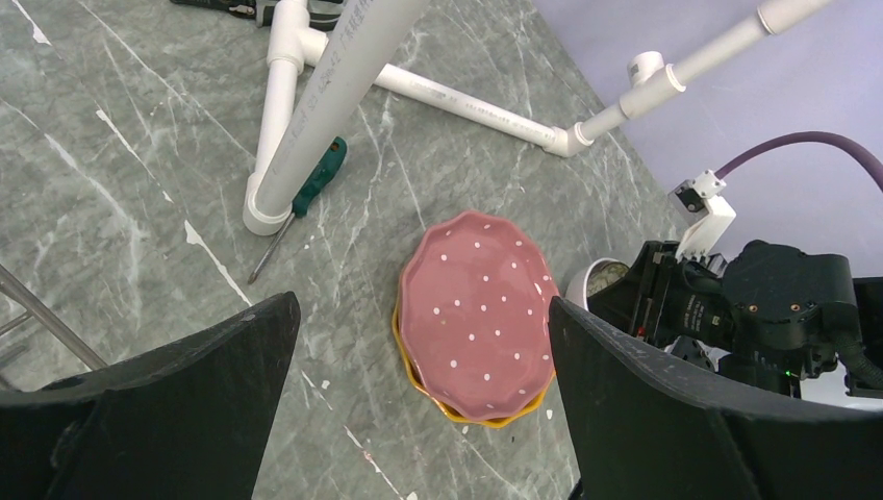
[request] Where is the pink dotted plate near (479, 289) left-right relative to the gripper fingers, and how far?
(A) 4.3 centimetres to the right
(B) 4.3 centimetres to the left
[reply] (A)
[request] How much farther forward along the gripper's axis is the pink dotted plate than the fingertips?
(A) 27.2 centimetres
(B) 17.2 centimetres
(C) 43.0 centimetres
[reply] (B)
